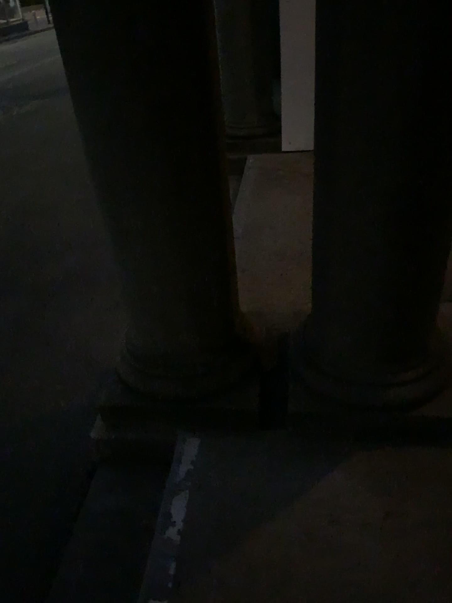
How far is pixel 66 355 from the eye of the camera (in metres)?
2.51

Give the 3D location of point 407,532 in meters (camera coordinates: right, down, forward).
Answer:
(0.51, 0.66, 1.39)

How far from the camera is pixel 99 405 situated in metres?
1.92

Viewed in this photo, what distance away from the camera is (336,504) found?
1.49 m

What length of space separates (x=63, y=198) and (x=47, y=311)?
1.85m

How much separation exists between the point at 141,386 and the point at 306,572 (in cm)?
80

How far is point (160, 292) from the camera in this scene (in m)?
1.56

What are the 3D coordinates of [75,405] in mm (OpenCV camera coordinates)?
(-660, 485, 2199)

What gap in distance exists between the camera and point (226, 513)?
150 centimetres

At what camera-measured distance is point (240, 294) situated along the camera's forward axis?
2.43 meters

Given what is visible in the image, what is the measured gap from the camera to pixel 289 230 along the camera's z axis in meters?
2.94

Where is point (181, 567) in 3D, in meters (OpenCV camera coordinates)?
(-0.12, 0.76, 1.38)

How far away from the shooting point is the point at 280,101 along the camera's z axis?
13.4ft

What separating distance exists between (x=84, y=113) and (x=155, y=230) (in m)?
0.36

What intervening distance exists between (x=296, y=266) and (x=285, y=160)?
1.57m

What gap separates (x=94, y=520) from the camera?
170 centimetres
